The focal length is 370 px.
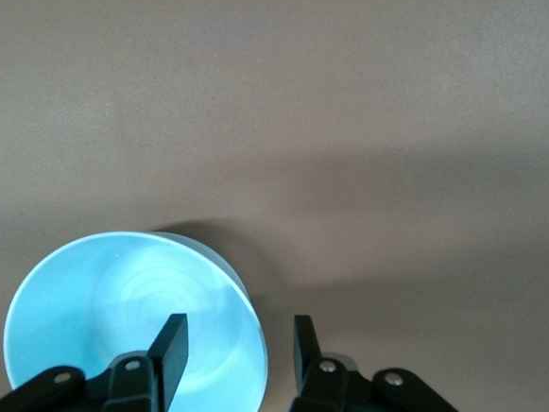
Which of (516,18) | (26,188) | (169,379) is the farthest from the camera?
(26,188)

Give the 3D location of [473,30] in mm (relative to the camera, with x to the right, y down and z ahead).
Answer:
(96, -84, 175)

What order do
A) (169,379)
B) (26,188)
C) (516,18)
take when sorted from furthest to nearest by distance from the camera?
(26,188) > (516,18) > (169,379)

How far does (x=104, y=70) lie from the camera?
0.184 metres

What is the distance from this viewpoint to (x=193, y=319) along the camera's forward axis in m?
0.204

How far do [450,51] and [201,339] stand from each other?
19.9 centimetres

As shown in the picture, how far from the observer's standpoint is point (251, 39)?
17.9 centimetres

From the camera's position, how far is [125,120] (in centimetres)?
18.8

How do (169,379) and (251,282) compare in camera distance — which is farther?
(251,282)

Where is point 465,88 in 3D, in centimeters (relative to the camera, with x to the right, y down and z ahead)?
(9.4, -5.8, 18.0)

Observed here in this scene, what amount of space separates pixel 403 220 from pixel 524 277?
0.073 metres

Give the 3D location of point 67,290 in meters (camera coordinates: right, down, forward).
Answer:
(-0.105, 0.043, 0.182)

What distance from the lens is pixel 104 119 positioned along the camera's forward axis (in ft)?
0.618

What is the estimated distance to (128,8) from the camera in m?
0.178

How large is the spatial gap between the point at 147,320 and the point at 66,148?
10.4 centimetres

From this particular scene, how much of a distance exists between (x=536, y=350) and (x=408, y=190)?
116mm

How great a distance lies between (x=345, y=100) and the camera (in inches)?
7.20

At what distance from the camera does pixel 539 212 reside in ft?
0.622

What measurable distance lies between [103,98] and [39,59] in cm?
3.9

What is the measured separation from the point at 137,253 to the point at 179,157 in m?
0.057

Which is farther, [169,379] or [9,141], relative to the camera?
[9,141]

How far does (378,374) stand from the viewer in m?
0.112
